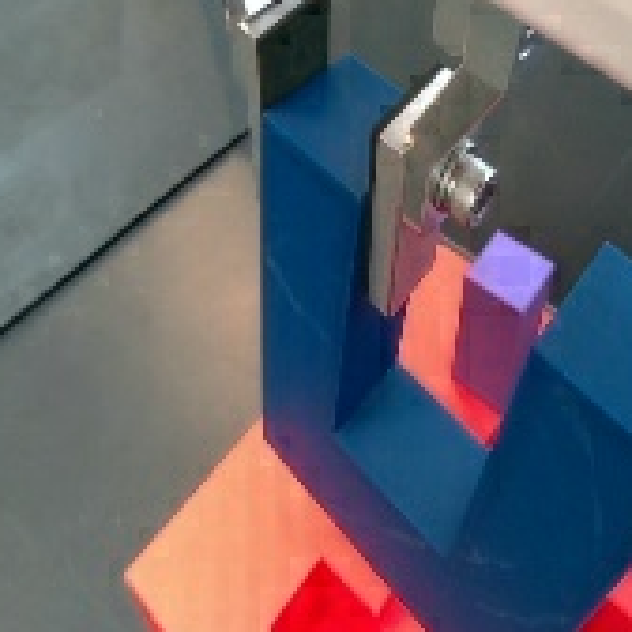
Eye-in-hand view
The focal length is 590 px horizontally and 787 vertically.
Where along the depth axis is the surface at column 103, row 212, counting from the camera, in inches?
18.1 inches
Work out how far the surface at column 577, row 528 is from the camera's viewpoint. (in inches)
4.5 inches
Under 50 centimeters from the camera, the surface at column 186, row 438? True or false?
true
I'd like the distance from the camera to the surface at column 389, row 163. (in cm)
11.4 centimeters
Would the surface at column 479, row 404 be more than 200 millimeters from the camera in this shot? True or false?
true
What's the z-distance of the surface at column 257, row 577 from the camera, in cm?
25.6 centimeters
